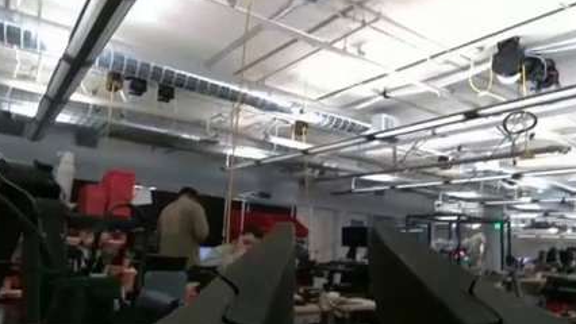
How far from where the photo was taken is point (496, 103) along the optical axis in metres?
4.293

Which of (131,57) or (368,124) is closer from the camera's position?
(131,57)

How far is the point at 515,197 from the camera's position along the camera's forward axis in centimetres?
550.1

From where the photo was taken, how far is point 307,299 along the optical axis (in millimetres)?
2919

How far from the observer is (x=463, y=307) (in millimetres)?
64

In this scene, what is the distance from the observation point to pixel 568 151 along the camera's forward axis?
5.081m

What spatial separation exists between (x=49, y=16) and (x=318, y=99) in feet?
8.989

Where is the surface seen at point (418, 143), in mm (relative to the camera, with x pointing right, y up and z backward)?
(1678, 234, -5620)

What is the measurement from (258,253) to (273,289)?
0.015 metres

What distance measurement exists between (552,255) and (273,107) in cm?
367.6

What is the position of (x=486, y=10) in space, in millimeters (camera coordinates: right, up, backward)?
(1504, 1155, -3302)

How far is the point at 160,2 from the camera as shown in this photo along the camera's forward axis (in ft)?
11.164

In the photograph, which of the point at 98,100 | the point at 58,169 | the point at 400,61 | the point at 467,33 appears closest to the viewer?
the point at 58,169

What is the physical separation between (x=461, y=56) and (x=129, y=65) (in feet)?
9.743

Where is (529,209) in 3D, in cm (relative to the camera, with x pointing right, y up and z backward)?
(301.9, -60.1, -542.8)

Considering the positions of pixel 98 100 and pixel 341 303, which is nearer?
pixel 341 303

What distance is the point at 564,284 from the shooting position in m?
2.585

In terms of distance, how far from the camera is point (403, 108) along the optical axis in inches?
201.04

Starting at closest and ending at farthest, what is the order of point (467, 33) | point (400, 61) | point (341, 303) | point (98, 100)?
1. point (341, 303)
2. point (467, 33)
3. point (400, 61)
4. point (98, 100)

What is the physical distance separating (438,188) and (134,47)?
4174 millimetres

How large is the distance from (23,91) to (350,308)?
147.98 inches

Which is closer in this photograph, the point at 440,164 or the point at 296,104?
the point at 296,104

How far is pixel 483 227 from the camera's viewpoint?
5.543 meters
